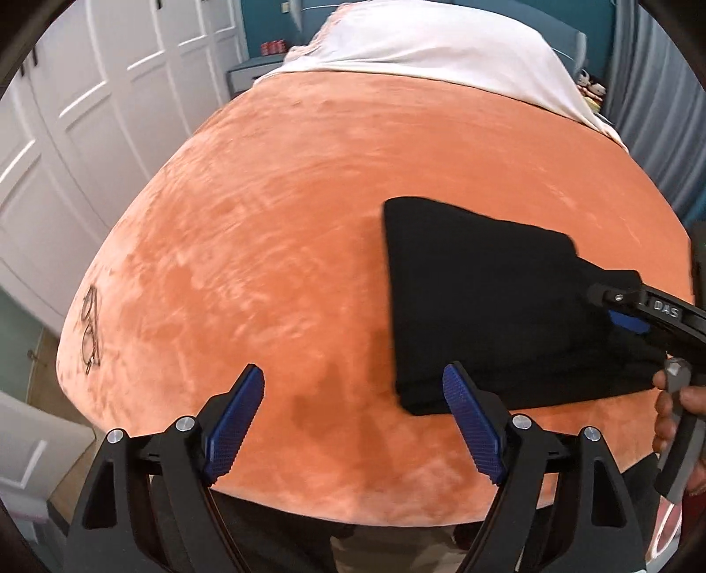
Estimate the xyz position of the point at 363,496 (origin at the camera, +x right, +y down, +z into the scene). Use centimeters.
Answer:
(0.7, 15.7, 17.5)

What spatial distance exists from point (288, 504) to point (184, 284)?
0.26 metres

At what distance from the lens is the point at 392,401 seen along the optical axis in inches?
8.40

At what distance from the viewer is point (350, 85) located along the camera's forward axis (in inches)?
26.04

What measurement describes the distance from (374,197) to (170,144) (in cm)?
132.5

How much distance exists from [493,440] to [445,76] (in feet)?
3.73

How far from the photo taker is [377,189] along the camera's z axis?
14.19 inches

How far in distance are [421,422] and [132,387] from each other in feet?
0.95

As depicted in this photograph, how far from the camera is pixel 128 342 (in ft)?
0.76

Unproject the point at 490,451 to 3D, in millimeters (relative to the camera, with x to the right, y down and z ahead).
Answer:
(42, 47, 67)

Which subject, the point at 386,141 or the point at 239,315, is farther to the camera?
the point at 386,141

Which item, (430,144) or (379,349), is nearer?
(379,349)

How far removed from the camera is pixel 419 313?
0.24 metres

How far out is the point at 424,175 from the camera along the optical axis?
380mm

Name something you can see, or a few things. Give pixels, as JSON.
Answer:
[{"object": "pants", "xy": [486, 300]}, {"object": "white blanket", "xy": [433, 44]}]

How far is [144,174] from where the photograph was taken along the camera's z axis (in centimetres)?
88.2

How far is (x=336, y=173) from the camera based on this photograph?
0.38m

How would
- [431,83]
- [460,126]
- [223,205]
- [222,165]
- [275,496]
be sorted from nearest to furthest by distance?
[275,496], [223,205], [222,165], [460,126], [431,83]
